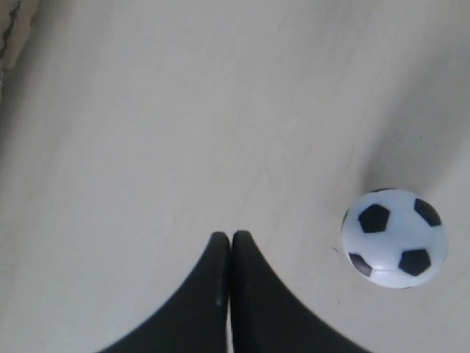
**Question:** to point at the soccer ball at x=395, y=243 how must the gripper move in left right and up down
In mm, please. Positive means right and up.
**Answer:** 53, 6

